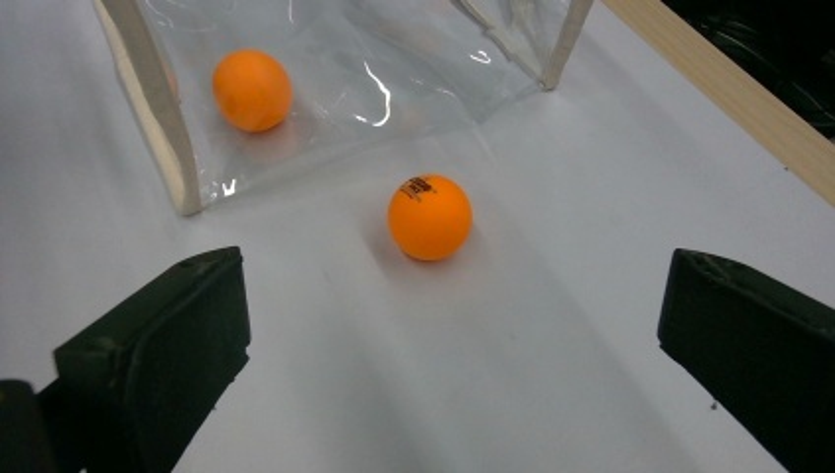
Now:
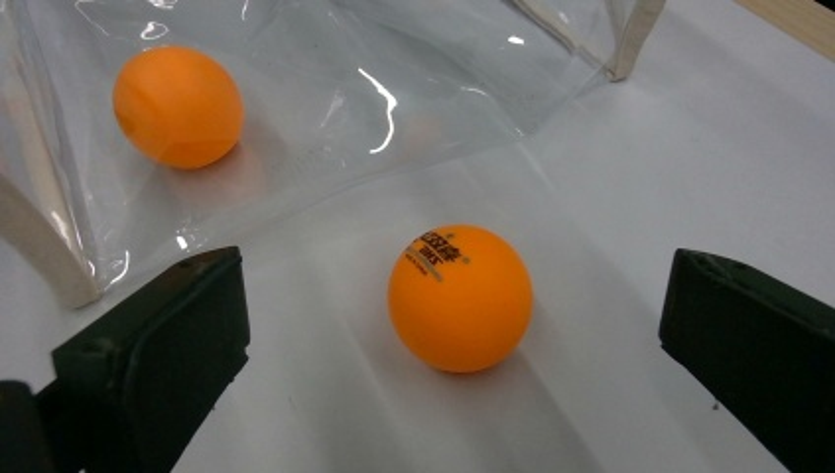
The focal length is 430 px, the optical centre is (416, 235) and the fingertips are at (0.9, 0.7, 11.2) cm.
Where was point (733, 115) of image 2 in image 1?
[624, 121]
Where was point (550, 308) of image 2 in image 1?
[485, 232]
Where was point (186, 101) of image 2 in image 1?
[260, 88]
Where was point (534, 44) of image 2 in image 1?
[491, 59]
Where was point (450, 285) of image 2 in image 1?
[425, 205]
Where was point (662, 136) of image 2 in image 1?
[573, 132]
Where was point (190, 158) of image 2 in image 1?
[255, 125]
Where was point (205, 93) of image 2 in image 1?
[272, 83]
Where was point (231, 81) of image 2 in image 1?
[283, 74]
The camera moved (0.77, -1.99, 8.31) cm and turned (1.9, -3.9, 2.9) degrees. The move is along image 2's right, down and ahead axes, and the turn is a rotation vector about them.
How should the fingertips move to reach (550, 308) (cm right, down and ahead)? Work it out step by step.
Match in image 1: (485, 232)
Lens distortion: small
Corrected for the turn = (485, 232) rotated by (-1.9, 3.9, -2.9) degrees = (516, 242)
Disparity in y = 242 − 308 = -66 px
Pixels from centre = 242 − 235 = 7 px
Depth = (focal length × move down − pixels from centre × move ahead) ÷ disparity = (430 × (-1.99) − 7 × 8.31) ÷ (-66) = (-855.7 − 58.17) ÷ (-66) = -913.87 ÷ (-66) = 13.8 cm
Right of the camera = (x − centre x) × depth ÷ focal length = (550 − 416) × 13.8 ÷ 430 = 4.3 cm
Down from the camera = (y − centre y) × depth ÷ focal length = (308 − 235) × 13.8 ÷ 430 = 2.3 cm
Offset = (right, down, depth) − fingertips = (4.3, 2.3, 13.8) − (0.9, 0.7, 11.2) = (3.4, 1.6, 2.6) cm
If I closed now, would that point be between the fingertips? no
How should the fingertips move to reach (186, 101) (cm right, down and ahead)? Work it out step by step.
Match in image 1: (260, 88)
Lens distortion: small
Corrected for the turn = (260, 88) rotated by (-1.9, 3.9, -2.9) degrees = (287, 114)
Disparity in x = 287 − 186 = 101 px
Pixels from centre = 287 − 416 = -129 px
Depth = (focal length × move right − pixels from centre × move ahead) ÷ disparity = (430 × 0.77 − (-129) × 8.31) ÷ 101 = (331.1 − (-1071.99)) ÷ 101 = 1403.09 ÷ 101 = 13.9 cm
Right of the camera = (x − centre x) × depth ÷ focal length = (186 − 416) × 13.9 ÷ 430 = -7.4 cm
Down from the camera = (y − centre y) × depth ÷ focal length = (101 − 235) × 13.9 ÷ 430 = -4.3 cm
Offset = (right, down, depth) − fingertips = (-7.4, -4.3, 13.9) − (0.9, 0.7, 11.2) = (-8.3, -5.0, 2.7) cm
If I closed now, would that point be between the fingertips? no
